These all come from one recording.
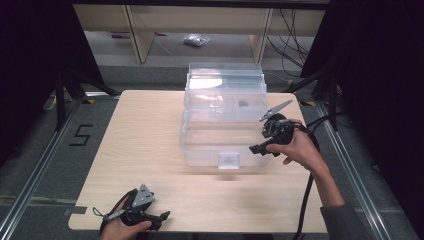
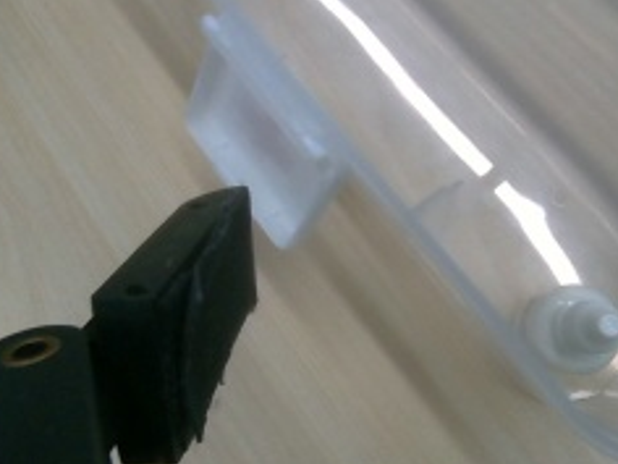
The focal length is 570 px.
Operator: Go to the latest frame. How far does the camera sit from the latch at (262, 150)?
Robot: 21cm
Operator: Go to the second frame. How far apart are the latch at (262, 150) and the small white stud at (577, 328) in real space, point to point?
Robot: 15cm
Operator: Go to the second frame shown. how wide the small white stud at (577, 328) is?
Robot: 4cm
